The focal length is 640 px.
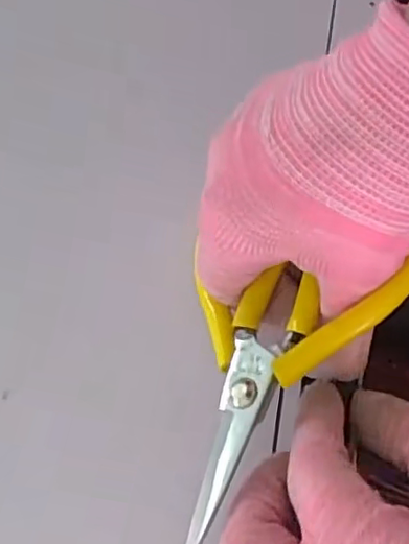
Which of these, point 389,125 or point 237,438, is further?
point 237,438

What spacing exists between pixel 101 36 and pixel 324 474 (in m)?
0.393

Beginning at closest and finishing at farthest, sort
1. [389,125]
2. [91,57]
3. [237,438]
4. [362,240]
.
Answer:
[389,125], [362,240], [237,438], [91,57]

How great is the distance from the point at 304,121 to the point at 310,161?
0.041 ft

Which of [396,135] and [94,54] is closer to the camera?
[396,135]

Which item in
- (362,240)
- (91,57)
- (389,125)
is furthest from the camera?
(91,57)

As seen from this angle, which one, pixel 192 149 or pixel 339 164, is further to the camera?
pixel 192 149

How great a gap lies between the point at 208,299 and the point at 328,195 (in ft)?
0.256

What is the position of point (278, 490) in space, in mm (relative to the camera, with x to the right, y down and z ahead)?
(25, 71, 217)

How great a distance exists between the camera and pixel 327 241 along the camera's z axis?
0.199 metres

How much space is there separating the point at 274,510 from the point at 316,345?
5.3cm

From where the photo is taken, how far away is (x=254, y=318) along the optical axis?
0.770 ft

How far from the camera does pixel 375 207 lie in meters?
0.185

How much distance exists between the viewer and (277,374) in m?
0.217

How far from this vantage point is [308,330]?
22.4cm

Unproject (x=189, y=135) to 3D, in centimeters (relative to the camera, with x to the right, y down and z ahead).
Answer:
(-1.0, -11.1, 51.4)

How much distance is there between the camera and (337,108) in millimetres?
179

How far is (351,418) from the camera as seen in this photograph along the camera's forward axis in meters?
0.240

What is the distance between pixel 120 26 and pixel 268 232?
344mm

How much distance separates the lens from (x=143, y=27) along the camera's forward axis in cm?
48.6

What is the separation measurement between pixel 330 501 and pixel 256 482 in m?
0.034

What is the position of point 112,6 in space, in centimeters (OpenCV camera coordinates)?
(-6.7, -19.9, 47.6)

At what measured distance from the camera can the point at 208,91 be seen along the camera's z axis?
50.8cm
